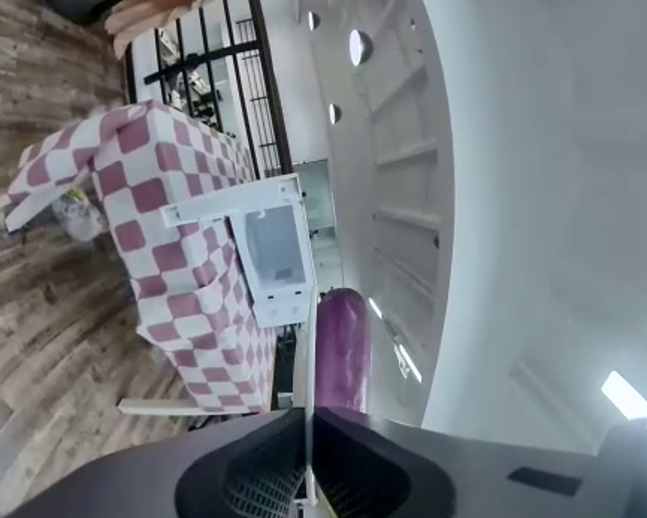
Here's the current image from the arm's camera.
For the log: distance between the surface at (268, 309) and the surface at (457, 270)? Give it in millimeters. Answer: 1685 mm
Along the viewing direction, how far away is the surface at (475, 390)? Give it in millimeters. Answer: 2371 mm
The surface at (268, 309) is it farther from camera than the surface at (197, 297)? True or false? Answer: true
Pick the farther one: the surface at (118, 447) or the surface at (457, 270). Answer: the surface at (457, 270)
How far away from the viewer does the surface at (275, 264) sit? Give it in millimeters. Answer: 815 mm
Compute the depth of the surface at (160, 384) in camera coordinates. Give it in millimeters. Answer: 1026 mm
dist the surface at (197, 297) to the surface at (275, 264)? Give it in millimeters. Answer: 354 mm
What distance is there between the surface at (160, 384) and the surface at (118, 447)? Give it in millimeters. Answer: 464 mm
